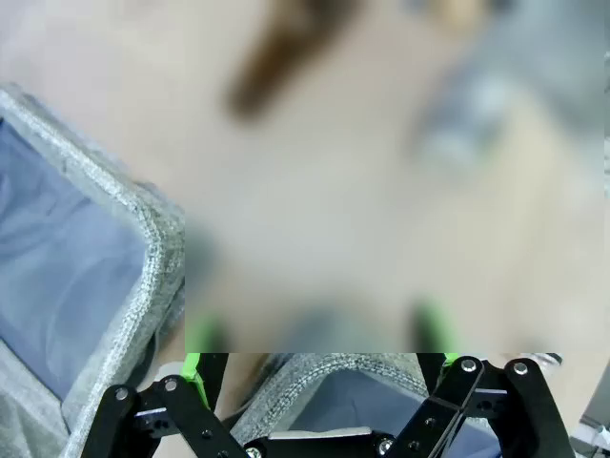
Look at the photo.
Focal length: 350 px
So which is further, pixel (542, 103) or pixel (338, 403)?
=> Pixel (542, 103)
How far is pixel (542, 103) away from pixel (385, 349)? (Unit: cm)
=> 30.5 cm
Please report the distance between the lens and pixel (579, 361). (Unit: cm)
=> 27.3 cm
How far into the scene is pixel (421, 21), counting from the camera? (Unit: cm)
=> 28.4 cm
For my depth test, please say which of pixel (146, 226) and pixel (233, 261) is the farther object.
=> Pixel (233, 261)
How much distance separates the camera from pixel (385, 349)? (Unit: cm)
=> 25.1 cm
